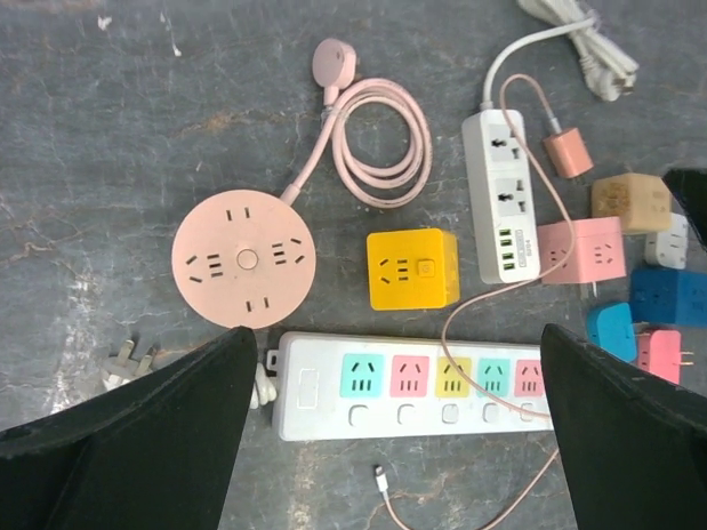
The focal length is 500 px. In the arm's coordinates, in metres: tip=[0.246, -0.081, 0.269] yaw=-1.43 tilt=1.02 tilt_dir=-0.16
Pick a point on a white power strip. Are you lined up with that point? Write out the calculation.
White power strip: pixel (497, 165)
Where the gripper would land if it went straight down: (255, 321)
Error right in the picture ≈ 0.204 m
Error up in the picture ≈ 0.139 m
Picture right, in the arm's axes = (cos(yaw), sin(yaw)) = (cos(-1.43), sin(-1.43)) = (0.140, -0.990)
Picture up, in the arm's axes = (-sin(yaw), cos(yaw)) = (0.990, 0.140)
Move = error right × picture right + error up × picture up = 0.204 × (0.140, -0.990) + 0.139 × (0.990, 0.140) = (0.166, -0.182) m
Target = tip + move = (0.246, -0.081) + (0.166, -0.182) = (0.412, -0.263) m
Distance to move = √(0.166² + (-0.182)²) = 0.246 m
Lined up (within 0.02 m)? 0.246 ≥ 0.02, so no
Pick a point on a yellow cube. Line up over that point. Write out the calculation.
Yellow cube: pixel (414, 256)
Where the gripper would land if it went straight down: (255, 321)
Error right in the picture ≈ 0.102 m
Error up in the picture ≈ 0.047 m
Picture right, in the arm's axes = (cos(yaw), sin(yaw)) = (cos(-1.43), sin(-1.43)) = (0.140, -0.990)
Picture up, in the arm's axes = (-sin(yaw), cos(yaw)) = (0.990, 0.140)
Move = error right × picture right + error up × picture up = 0.102 × (0.140, -0.990) + 0.047 × (0.990, 0.140) = (0.061, -0.094) m
Target = tip + move = (0.246, -0.081) + (0.061, -0.094) = (0.307, -0.175) m
Distance to move = √(0.061² + (-0.094)²) = 0.112 m
Lined up to begin with (within 0.02 m)? 0.112 ≥ 0.02, so no
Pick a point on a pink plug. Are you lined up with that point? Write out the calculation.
Pink plug: pixel (336, 59)
Where the gripper would land if it went straight down: (255, 321)
Error right in the picture ≈ 0.051 m
Error up in the picture ≈ 0.201 m
Picture right, in the arm's axes = (cos(yaw), sin(yaw)) = (cos(-1.43), sin(-1.43)) = (0.140, -0.990)
Picture up, in the arm's axes = (-sin(yaw), cos(yaw)) = (0.990, 0.140)
Move = error right × picture right + error up × picture up = 0.051 × (0.140, -0.990) + 0.201 × (0.990, 0.140) = (0.206, -0.022) m
Target = tip + move = (0.246, -0.081) + (0.206, -0.022) = (0.452, -0.103) m
Distance to move = √(0.206² + (-0.022)²) = 0.207 m
Lined up (within 0.02 m)? 0.207 ≥ 0.02, so no
